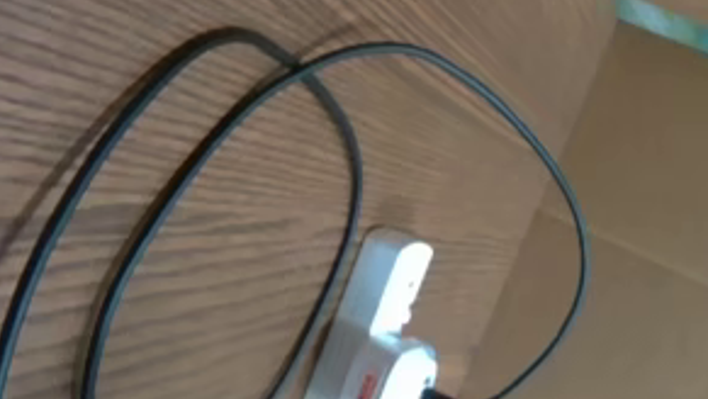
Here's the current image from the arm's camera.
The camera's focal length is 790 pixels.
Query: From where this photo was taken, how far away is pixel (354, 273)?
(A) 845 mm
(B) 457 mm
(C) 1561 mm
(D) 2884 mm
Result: B
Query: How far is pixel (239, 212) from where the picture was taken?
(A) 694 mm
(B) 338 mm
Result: B
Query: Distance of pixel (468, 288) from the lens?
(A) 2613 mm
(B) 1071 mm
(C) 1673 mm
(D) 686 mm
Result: D
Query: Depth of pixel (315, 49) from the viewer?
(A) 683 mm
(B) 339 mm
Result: B
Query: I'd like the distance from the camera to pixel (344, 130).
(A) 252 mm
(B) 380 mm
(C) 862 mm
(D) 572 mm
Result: B
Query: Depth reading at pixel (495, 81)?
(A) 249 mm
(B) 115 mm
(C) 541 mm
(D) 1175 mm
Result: C
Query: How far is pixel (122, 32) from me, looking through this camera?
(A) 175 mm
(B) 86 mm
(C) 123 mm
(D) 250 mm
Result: D
